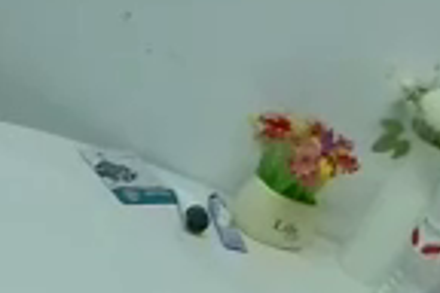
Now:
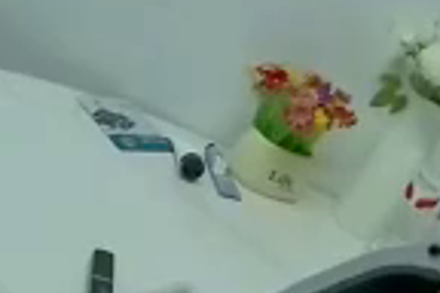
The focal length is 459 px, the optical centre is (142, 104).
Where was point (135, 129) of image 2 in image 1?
[138, 181]
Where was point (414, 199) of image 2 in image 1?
[419, 245]
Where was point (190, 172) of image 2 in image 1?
[195, 225]
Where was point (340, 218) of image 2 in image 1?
[346, 265]
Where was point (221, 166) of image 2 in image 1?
[225, 217]
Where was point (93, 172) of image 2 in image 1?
[97, 227]
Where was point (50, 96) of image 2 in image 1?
[53, 149]
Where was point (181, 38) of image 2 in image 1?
[182, 88]
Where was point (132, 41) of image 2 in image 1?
[133, 91]
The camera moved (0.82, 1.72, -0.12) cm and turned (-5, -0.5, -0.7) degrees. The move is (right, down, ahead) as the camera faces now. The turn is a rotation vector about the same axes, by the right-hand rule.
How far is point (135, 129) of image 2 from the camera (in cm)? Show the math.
In image 1: (138, 181)
Lens distortion: small
Without the rotation = (138, 181) rotated by (5, 0.5, 0.7) degrees = (141, 140)
Shift in y = 140 - 129 = 11 px
Pixels from centre = 140 - 104 = 36 px
Depth = (focal length · move down - pixels from centre · move ahead) / shift = (459 · 1.72 - 36 · (-0.12)) / 11 = (789.48 - (-4.32)) / 11 = 793.8 / 11 = 72.2 cm
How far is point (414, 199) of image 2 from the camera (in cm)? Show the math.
In image 1: (419, 245)
Lens distortion: too large to triangulate
Depth by eye ≈ 57.9 cm
